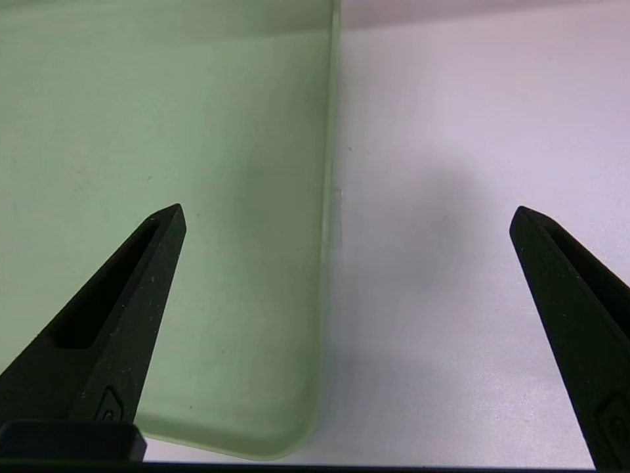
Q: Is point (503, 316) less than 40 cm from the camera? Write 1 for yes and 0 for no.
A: 1
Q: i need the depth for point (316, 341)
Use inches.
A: roughly 8.8 in
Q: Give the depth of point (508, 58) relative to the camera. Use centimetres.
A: roughly 21.3 cm
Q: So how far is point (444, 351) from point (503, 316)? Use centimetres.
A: roughly 3.2 cm
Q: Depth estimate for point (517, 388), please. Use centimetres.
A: roughly 19.8 cm
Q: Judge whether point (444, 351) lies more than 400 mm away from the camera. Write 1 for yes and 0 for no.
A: 0
